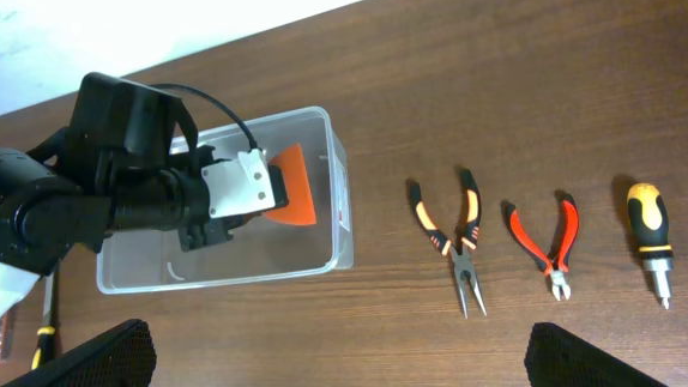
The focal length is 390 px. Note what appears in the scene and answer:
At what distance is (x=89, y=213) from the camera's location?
0.263 meters

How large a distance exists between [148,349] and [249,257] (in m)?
0.442

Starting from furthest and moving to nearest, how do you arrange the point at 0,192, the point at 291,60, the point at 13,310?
the point at 13,310 > the point at 291,60 > the point at 0,192

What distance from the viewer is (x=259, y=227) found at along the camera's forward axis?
20.91 inches

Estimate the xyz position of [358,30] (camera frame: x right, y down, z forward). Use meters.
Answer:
(0.022, -0.236, 0.566)

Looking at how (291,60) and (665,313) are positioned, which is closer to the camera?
(665,313)

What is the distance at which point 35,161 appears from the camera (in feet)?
0.884

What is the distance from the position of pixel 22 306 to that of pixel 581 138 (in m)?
0.861

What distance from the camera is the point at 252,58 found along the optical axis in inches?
24.18

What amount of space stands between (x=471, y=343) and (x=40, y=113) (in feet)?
2.817

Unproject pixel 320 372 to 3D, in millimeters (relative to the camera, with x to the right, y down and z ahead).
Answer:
(-28, 212, 457)

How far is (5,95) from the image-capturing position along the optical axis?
28.46 inches

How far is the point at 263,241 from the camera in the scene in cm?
52.4

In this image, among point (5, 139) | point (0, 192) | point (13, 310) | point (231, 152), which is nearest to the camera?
point (0, 192)

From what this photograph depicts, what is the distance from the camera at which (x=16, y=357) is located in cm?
60.5

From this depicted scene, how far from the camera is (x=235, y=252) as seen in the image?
1.749ft

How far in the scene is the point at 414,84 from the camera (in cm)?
51.8

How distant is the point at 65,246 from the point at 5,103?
2.339 ft

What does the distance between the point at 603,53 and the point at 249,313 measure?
1.754ft

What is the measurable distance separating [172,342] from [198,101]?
367mm

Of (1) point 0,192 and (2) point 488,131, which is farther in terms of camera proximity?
(2) point 488,131

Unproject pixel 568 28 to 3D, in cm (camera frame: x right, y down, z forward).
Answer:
(27.3, -20.1, 47.5)

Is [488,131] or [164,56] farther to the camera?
[164,56]
